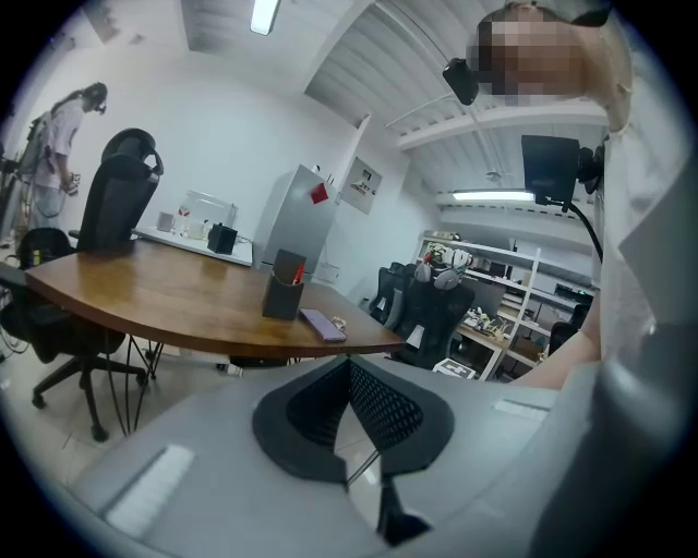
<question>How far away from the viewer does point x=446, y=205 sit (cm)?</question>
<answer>The depth is 336.0 centimetres.</answer>
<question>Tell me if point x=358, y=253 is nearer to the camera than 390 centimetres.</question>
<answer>Yes</answer>
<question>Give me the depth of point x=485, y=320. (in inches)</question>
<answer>64.8 inches from the camera.</answer>
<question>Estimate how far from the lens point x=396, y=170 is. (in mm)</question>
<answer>About 2179 millimetres.</answer>
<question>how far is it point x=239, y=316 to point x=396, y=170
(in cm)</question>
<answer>Around 268.5 centimetres, point to point.</answer>
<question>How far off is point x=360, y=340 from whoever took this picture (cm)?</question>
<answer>I'd say 42.5 centimetres.</answer>
